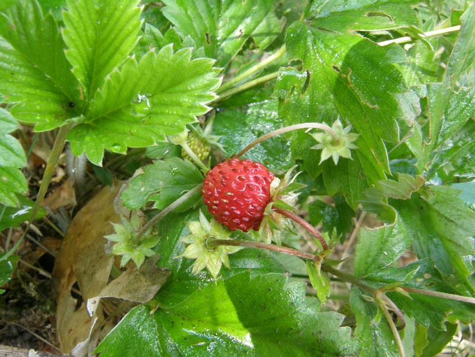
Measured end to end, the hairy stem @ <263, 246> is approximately 20 mm.
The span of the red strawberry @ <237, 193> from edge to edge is 12 mm.
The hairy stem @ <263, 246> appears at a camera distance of 111 mm.
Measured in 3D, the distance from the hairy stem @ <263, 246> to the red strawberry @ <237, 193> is 10 mm.
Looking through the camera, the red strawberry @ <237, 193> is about 110 mm away.
